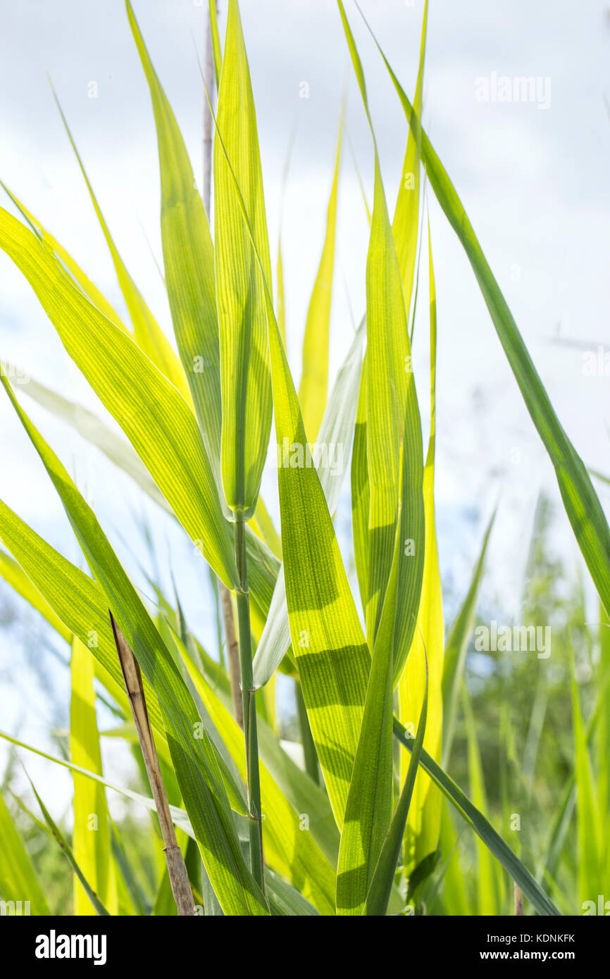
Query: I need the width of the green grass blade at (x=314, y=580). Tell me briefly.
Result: About 27 mm, judging by the image.
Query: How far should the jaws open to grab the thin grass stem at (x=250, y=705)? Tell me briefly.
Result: Something like 6 mm.
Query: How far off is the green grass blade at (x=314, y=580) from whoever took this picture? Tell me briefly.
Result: 339 mm.
